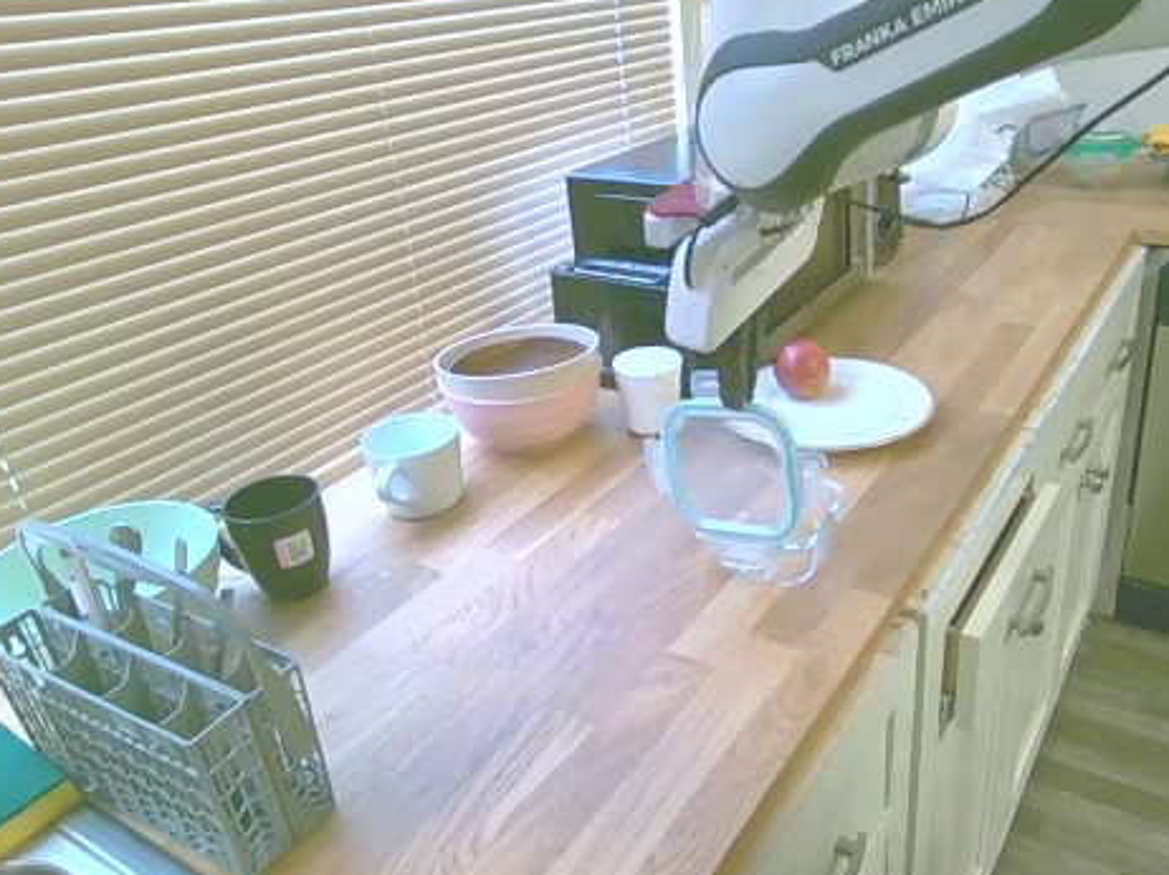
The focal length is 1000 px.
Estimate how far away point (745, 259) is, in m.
0.704
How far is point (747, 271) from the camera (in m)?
0.713
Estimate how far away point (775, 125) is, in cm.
52.3
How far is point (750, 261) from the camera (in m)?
0.714
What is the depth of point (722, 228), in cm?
68.1
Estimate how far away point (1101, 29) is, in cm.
43.1
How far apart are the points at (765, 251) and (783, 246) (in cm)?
2.8
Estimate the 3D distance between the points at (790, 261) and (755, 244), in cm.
8.3
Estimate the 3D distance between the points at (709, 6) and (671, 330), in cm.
21.0
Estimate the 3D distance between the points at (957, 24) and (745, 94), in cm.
11.9
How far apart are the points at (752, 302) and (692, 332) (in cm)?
7.6
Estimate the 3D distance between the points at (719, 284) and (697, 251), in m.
0.029
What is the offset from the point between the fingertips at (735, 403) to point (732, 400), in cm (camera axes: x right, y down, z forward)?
-0.2, -0.2, -1.0
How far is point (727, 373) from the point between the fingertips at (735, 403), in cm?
3.7
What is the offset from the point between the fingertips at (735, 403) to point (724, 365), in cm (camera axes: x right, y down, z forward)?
-0.9, -2.9, -3.2
